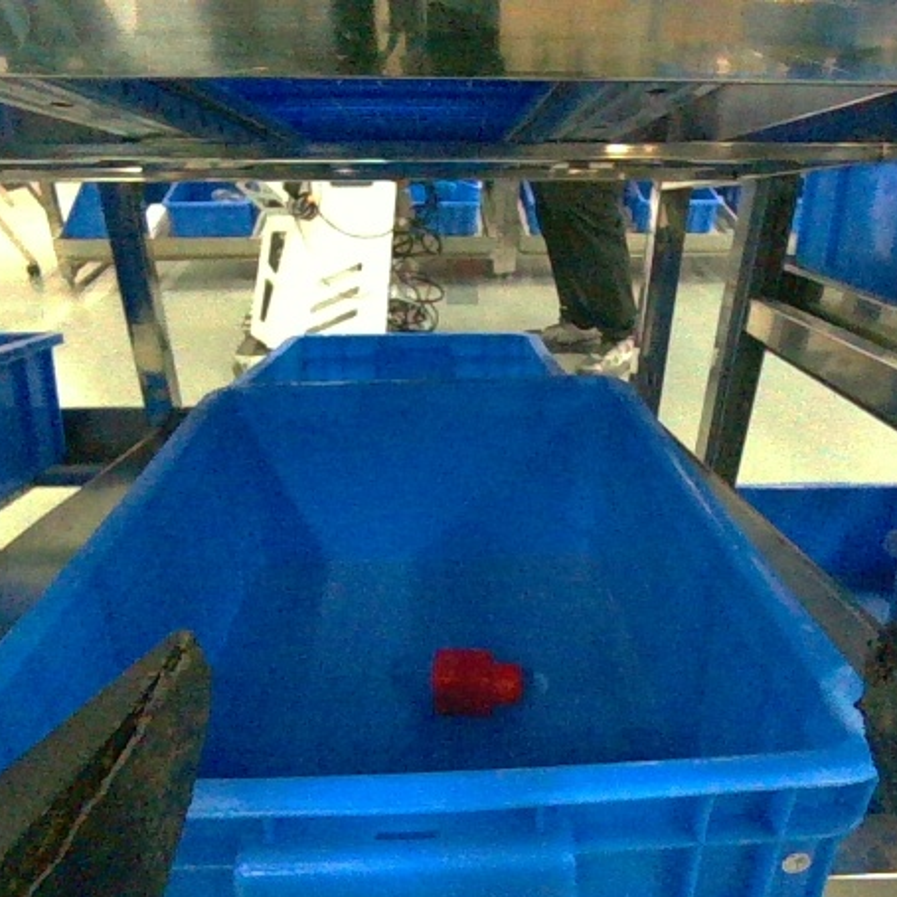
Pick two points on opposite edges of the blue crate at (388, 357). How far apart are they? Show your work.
Actual size ≈ 32.5 cm
Opposite edges: (265, 360), (547, 355)
Apparent size = sqrt((547 - 265)^2 + (360 - 355)^2) = 282 px
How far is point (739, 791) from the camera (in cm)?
24.1
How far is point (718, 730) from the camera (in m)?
0.385
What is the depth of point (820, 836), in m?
0.255
